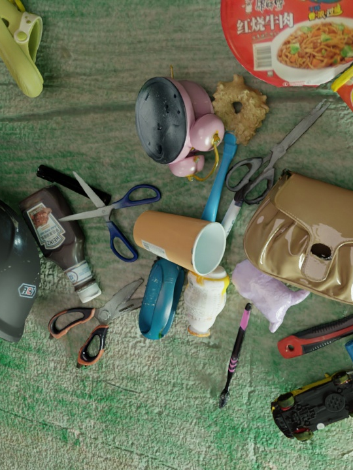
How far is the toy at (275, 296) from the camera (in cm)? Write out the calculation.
Edges: (236, 264), (287, 310)
Physical size parallel to the image plane ≈ 10.0 cm
Size in pixels = sqrt((287 - 236)^2 + (310 - 264)^2) = 69 px
Focal length ≈ 600 px
Distance = focal length * physical size / size in pixels = 600 * 10.0 / 69 = 87.0 cm
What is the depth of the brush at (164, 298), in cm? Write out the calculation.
Edges: (171, 261), (151, 339)
Physical size parallel to the image plane ≈ 12.4 cm
Size in pixels = sqrt((171 - 151)^2 + (339 - 261)^2) = 81 px
Distance = focal length * physical size / size in pixels = 600 * 12.4 / 81 = 91.9 cm
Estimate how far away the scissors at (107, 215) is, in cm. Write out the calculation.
Edges: (72, 171), (154, 202)
Physical size parallel to the image plane ≈ 13.5 cm
Size in pixels = sqrt((154 - 72)^2 + (202 - 171)^2) = 88 px
Distance = focal length * physical size / size in pixels = 600 * 13.5 / 88 = 92.0 cm
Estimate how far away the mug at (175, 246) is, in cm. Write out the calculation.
Edges: (133, 234), (224, 252)
Physical size parallel to the image plane ≈ 13.6 cm
Size in pixels = sqrt((224 - 133)^2 + (252 - 234)^2) = 93 px
Distance = focal length * physical size / size in pixels = 600 * 13.6 / 93 = 87.7 cm
